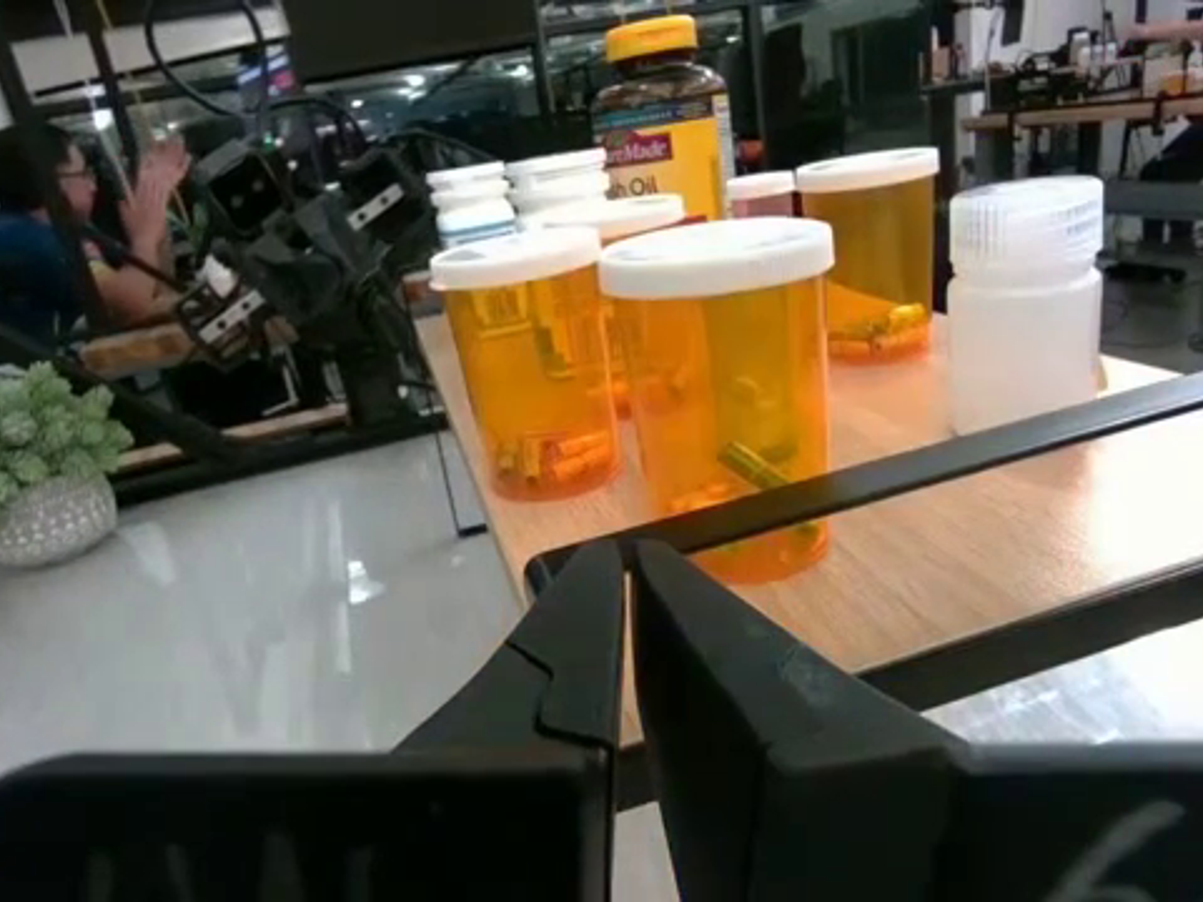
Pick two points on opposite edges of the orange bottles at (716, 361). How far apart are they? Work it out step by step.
Actual span: about 4.2 cm
Edges: (629, 381), (822, 338)
Apparent span = sqrt((822 - 629)^2 + (381 - 338)^2) = 198 px
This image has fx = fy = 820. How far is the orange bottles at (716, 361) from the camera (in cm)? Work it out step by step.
Depth = focal length * actual span / apparent span = 820 * 4.2 / 198 = 17.4 cm
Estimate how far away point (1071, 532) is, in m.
0.162
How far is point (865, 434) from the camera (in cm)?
22.8
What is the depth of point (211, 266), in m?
0.542
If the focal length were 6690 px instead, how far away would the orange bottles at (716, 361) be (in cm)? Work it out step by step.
Depth = focal length * actual span / apparent span = 6690 * 4.2 / 198 = 141.9 cm
